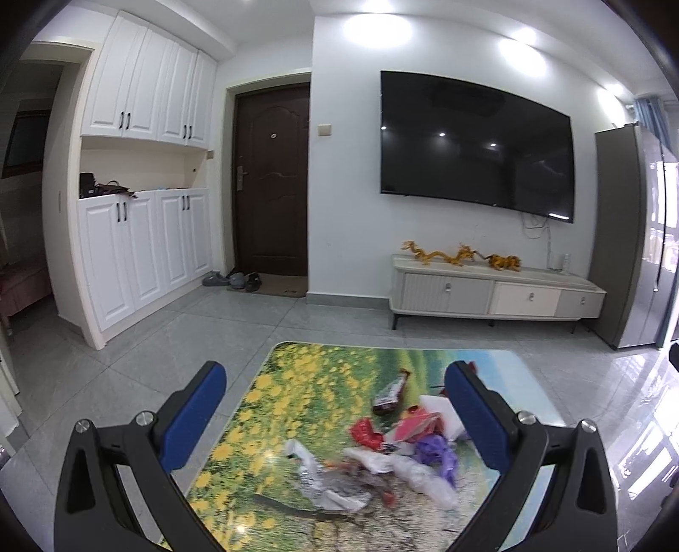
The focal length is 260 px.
depth of the counter at 297,382 relative to pixel 344,510, how much more
Measure in centimeters.
23.6 centimetres
depth of the red wrapper at 365,431 relative to pixel 303,485, how much more
Measure in centimeters.
11.1 centimetres
depth of the dark brown bottle at 389,393 relative to the purple bag at 437,452, how much more
Measure in centimeters.
12.1 centimetres
depth of pixel 277,296 relative to pixel 498,188, how much more
Measure in centimeters.
69.0 centimetres
